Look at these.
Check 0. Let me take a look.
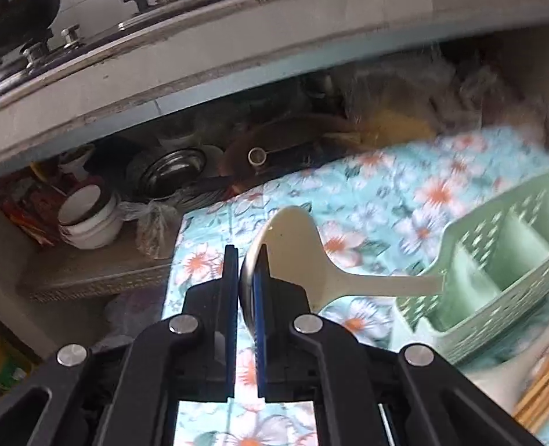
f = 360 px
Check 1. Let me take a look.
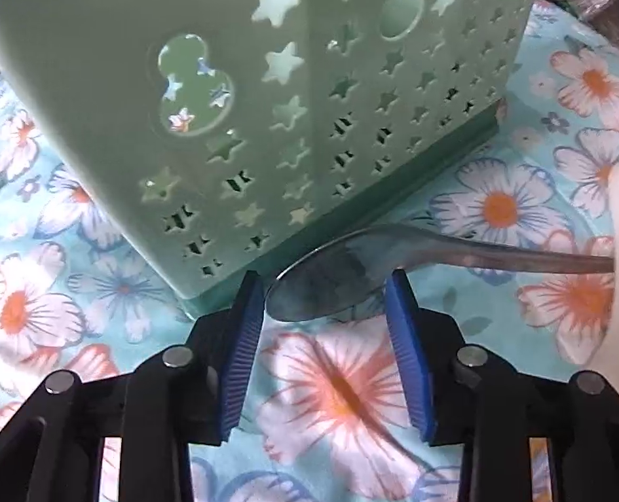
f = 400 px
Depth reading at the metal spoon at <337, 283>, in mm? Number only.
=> 149
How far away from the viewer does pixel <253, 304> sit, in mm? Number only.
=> 113
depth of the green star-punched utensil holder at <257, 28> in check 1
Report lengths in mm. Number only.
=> 72
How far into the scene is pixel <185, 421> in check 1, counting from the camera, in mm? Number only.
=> 73
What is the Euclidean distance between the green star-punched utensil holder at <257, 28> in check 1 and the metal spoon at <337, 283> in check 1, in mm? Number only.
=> 98
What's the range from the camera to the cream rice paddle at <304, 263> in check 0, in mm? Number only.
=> 149
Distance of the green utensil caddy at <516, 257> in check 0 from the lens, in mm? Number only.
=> 247
